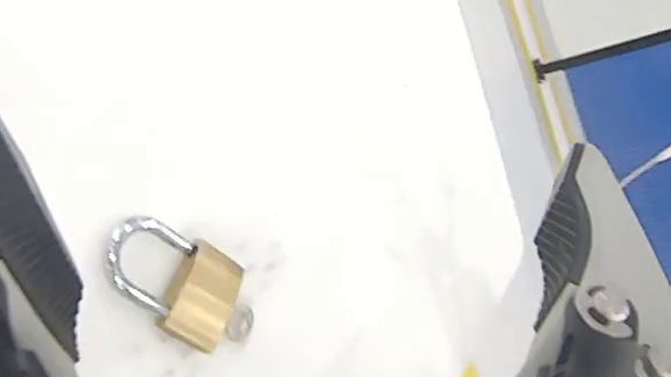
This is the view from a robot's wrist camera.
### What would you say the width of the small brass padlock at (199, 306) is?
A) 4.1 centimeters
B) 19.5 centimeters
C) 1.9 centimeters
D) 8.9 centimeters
A

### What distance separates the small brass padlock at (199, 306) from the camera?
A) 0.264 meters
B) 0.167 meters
A

